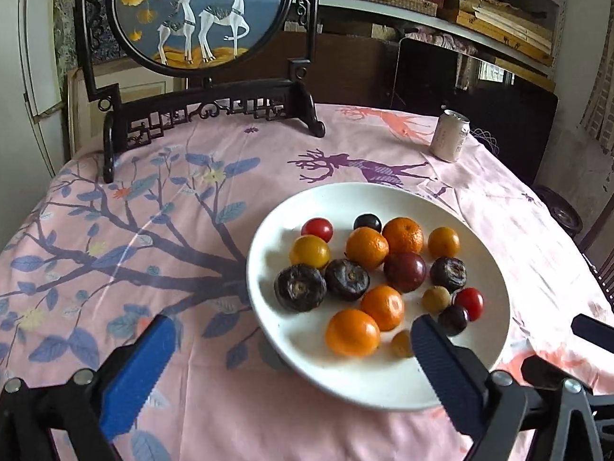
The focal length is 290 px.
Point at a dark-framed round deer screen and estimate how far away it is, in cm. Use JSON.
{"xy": [197, 4], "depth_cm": 33.2}
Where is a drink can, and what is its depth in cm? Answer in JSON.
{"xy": [448, 136], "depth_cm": 46.2}
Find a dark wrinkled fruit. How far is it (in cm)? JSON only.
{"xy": [299, 288], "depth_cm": 22.7}
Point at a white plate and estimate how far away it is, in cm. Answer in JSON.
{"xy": [273, 236], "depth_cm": 27.7}
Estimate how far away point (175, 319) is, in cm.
22.9
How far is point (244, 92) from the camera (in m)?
0.47
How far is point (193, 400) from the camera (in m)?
0.18
